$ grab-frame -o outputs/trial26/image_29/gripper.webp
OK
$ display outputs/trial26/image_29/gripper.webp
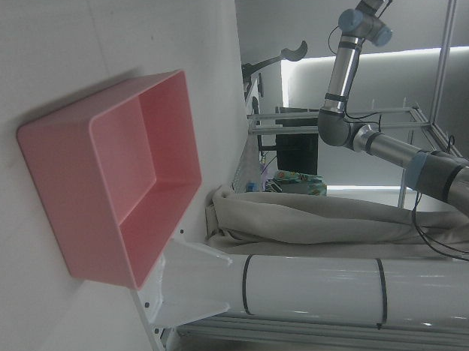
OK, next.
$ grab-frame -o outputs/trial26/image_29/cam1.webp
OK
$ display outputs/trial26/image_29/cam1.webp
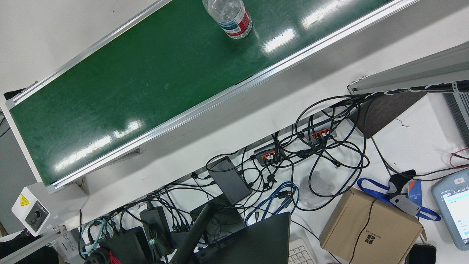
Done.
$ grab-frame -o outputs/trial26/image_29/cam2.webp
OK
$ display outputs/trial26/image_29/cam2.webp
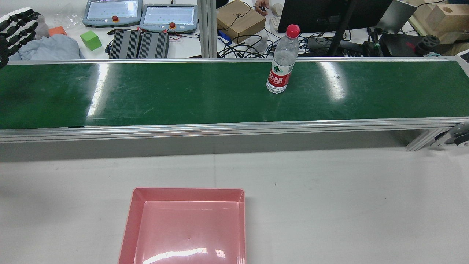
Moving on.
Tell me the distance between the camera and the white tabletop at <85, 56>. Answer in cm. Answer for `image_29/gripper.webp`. 51.8
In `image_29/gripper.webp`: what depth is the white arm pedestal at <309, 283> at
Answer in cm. 66.8
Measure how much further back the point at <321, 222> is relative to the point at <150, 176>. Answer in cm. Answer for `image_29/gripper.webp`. 32.9
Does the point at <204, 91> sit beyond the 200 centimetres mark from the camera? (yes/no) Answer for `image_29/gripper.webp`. No
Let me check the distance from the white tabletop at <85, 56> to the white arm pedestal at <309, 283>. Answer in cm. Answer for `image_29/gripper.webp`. 55.4
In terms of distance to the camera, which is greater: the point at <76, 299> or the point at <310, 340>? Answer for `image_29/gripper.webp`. point at <310, 340>
